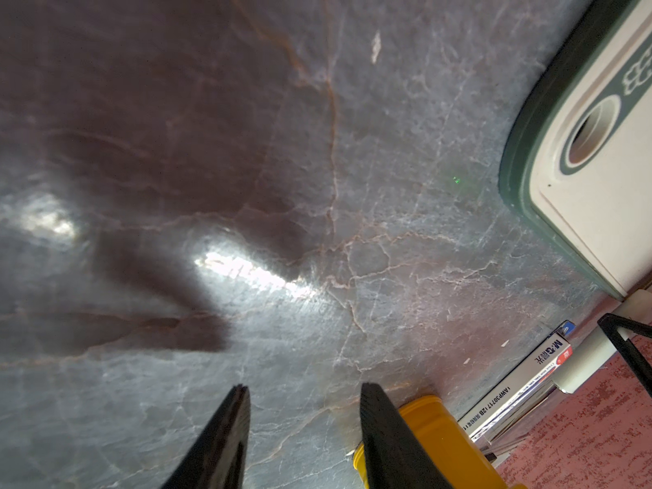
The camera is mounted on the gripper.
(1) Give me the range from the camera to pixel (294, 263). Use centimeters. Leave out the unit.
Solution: 9.6
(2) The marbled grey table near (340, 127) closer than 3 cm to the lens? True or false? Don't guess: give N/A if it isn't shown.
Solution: False.
